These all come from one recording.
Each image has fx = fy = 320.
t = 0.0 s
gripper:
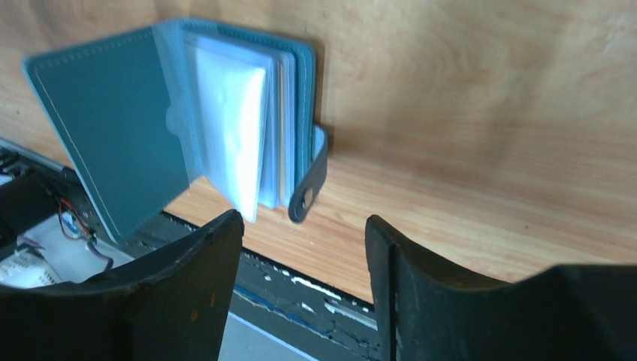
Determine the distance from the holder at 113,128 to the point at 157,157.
1.3 inches
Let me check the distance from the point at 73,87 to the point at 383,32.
5.3 inches
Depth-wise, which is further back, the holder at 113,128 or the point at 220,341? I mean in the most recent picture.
The holder at 113,128
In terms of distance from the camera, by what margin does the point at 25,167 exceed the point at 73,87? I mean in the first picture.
10.9 inches
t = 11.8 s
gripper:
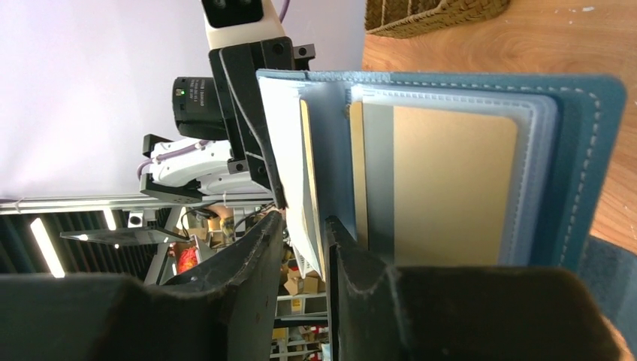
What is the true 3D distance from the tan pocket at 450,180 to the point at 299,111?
2.6 inches
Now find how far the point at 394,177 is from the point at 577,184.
1.9 inches
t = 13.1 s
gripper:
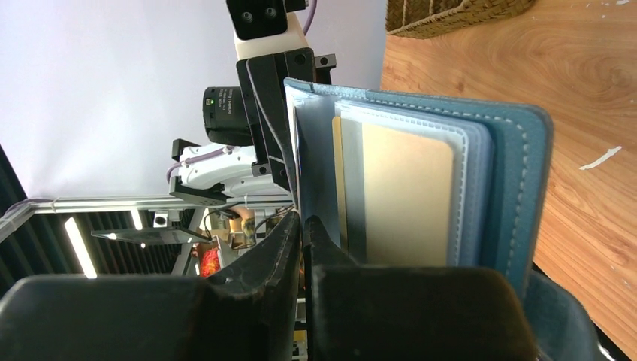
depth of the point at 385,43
27.5 inches
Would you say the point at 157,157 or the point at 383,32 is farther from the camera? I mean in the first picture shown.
The point at 157,157
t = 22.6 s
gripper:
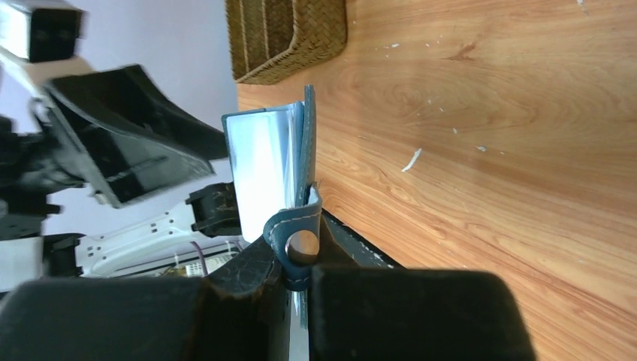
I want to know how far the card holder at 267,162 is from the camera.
8.5 inches
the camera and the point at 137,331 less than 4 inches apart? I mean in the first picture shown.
Yes
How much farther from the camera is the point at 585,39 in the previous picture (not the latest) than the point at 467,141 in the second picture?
6.4 inches
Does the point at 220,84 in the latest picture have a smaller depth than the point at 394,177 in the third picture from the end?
No
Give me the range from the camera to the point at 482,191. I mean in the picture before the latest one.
3.2 inches
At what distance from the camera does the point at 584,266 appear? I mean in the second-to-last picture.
9.7 inches
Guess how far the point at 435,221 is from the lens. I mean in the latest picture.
11.2 inches
